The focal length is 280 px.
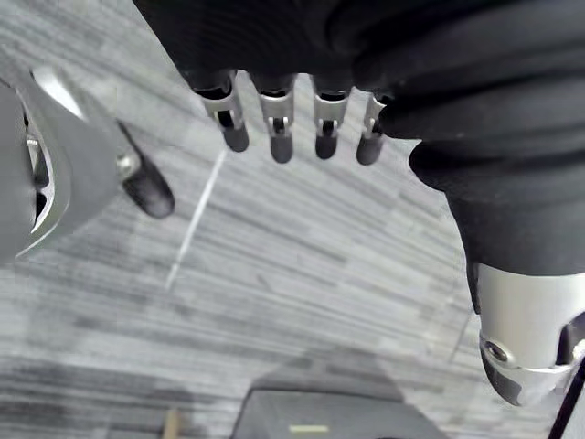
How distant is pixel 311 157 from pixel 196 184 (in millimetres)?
280

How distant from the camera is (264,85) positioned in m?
0.107

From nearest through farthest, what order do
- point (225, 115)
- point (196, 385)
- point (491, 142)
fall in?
point (491, 142)
point (225, 115)
point (196, 385)

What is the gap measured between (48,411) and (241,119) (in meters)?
0.713

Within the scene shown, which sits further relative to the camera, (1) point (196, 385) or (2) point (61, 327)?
(1) point (196, 385)

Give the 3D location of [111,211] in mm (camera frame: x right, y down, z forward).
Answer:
(-362, -28, 526)

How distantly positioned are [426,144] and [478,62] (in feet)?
0.081

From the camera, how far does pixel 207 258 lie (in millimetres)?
610

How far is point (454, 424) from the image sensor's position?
105.3 cm

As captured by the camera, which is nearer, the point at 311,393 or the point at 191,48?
the point at 191,48

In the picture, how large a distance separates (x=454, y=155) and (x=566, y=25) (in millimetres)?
26

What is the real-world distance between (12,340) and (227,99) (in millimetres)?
662

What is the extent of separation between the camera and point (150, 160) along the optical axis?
542 mm

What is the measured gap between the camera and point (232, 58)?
0.272 ft

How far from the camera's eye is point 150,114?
0.529 meters

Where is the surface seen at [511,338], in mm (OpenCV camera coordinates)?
(66, 35, 86)

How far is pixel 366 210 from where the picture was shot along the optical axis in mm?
770

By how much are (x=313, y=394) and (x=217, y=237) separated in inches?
19.84

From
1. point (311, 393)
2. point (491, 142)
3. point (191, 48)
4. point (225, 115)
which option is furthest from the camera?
point (311, 393)

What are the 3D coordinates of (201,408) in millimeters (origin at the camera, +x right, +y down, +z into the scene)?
(-231, 424, 640)

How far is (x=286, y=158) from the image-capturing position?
0.191m

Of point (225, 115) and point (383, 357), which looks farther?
point (383, 357)

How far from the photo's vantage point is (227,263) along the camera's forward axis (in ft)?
2.062
